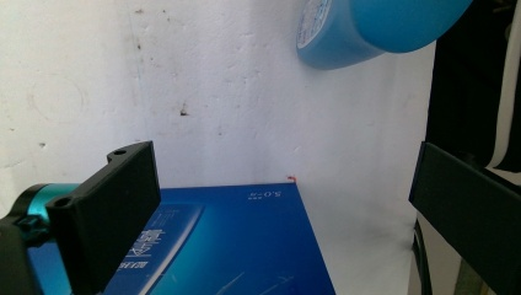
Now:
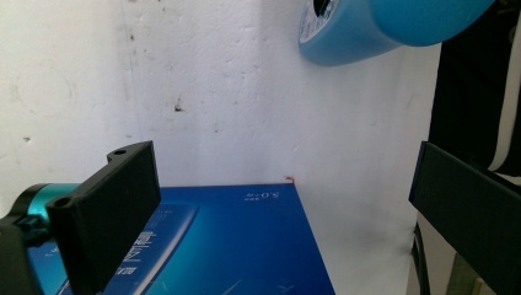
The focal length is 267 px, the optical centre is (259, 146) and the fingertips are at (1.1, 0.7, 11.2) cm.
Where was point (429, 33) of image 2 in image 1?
[410, 40]
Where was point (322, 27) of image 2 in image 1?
[316, 34]
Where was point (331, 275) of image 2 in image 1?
[328, 268]
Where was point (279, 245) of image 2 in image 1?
[280, 240]
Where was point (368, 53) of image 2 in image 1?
[357, 58]
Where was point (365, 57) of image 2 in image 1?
[356, 62]
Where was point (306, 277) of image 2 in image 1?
[305, 269]
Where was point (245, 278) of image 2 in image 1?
[248, 270]
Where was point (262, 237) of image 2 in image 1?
[264, 234]
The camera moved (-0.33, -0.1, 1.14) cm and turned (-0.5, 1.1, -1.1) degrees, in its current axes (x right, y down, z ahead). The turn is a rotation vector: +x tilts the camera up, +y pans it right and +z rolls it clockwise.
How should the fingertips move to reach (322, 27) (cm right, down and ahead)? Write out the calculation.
Same point in image 1: (316, 34)
Lens distortion: small
With the camera's turn undone = (316, 34) rotated by (0.5, -1.1, 1.1) degrees = (313, 33)
Parallax in x = 313 - 322 = -9 px, too small to triangulate
Depth by eye ≈ 16.3 cm
Right of the camera = (x - centre x) · depth / focal length = (322 - 259) · 16.3 / 267 = 3.8 cm
Down from the camera = (y - centre y) · depth / focal length = (27 - 146) · 16.3 / 267 = -7.3 cm
From the fingertips = (right, down, depth) - fingertips = (3.8, -7.3, 16.3) - (1.1, 0.7, 11.2) = (2.7, -8.0, 5.1) cm
Is that point where the fingertips would close? no
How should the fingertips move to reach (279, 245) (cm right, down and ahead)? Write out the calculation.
Same point in image 1: (280, 240)
Lens distortion: small
With the camera's turn undone = (280, 240) rotated by (0.5, -1.1, 1.1) degrees = (273, 238)
Parallax in y = 238 - 245 = -7 px, too small to triangulate
Depth by eye ≈ 17.9 cm
Right of the camera = (x - centre x) · depth / focal length = (279 - 259) · 17.9 / 267 = 1.3 cm
Down from the camera = (y - centre y) · depth / focal length = (245 - 146) · 17.9 / 267 = 6.6 cm
From the fingertips = (right, down, depth) - fingertips = (1.3, 6.6, 17.9) - (1.1, 0.7, 11.2) = (0.2, 5.9, 6.7) cm
Is that point where the fingertips would close? no
